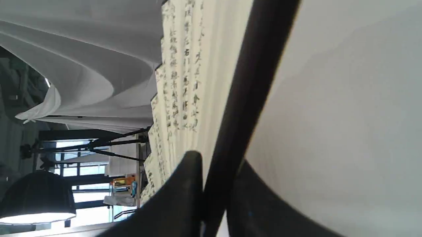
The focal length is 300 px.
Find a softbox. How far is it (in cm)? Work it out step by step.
Pixel: (36, 201)
Endpoints: (31, 173), (39, 224)
Span in the image = √((39 − 31)² + (224 − 173)²) = 52 px
Physical span ≈ 57.1 cm
Distance from the camera = focal length × physical span ÷ span in the image = 300 × 57.1 ÷ 52 = 329.4 cm
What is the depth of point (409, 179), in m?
0.196
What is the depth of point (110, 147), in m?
2.570
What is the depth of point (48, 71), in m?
1.875
